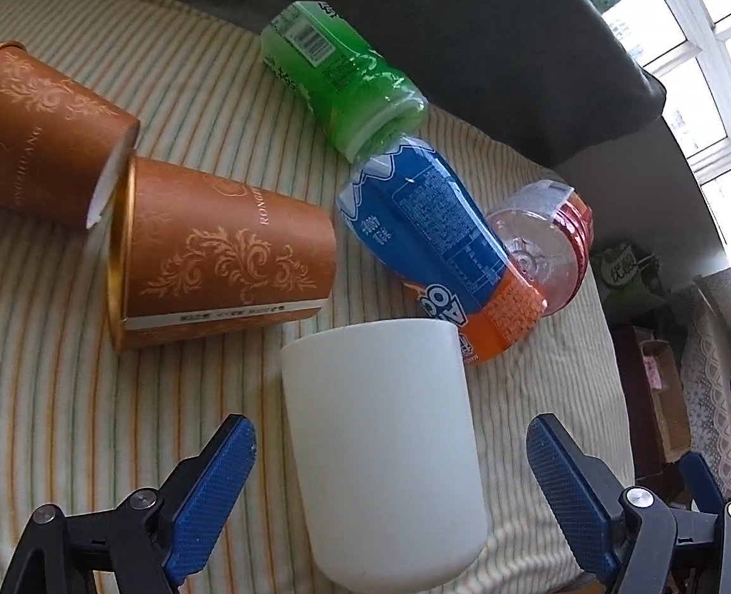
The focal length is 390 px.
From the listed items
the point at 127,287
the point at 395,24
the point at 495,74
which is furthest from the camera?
the point at 495,74

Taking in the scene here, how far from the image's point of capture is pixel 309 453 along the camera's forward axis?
12.5 cm

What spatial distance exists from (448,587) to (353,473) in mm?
128

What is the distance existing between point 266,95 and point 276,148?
4.9cm

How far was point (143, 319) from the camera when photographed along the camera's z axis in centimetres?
10.5

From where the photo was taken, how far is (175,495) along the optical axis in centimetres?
7.3

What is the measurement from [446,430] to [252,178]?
0.17 m

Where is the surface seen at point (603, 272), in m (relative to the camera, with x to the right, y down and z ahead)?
(0.469, -0.053, 0.668)

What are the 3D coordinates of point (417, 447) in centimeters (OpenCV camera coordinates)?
(1.6, 4.7, 11.6)

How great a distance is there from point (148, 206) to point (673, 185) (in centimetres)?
71.7

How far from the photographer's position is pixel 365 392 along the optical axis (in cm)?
12.0

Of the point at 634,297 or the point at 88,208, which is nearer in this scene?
the point at 88,208

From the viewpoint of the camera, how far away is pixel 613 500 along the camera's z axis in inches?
2.52

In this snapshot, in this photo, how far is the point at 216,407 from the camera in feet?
0.50

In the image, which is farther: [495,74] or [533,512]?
[495,74]

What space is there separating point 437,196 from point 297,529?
17.0 cm

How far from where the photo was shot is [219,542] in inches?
5.01

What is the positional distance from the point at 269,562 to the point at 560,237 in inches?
9.26

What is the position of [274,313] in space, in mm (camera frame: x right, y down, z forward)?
(-34, 6, 145)

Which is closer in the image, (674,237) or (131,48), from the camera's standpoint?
(131,48)

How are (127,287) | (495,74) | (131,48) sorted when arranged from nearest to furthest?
(127,287) < (131,48) < (495,74)

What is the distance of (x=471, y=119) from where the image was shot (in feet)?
1.35

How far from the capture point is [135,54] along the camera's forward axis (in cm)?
18.7
